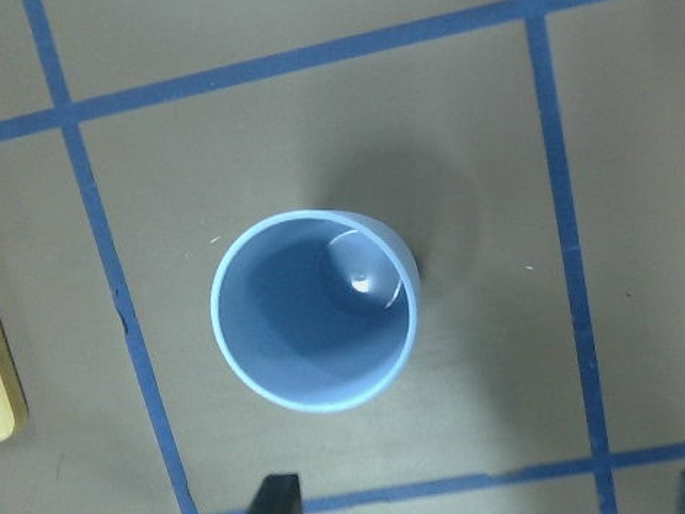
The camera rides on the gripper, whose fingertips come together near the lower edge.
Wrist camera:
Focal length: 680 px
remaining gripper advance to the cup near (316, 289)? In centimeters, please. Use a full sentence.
Along the tool axis, the cup near (316, 289) sits beyond the tool tip by 19.6 cm.

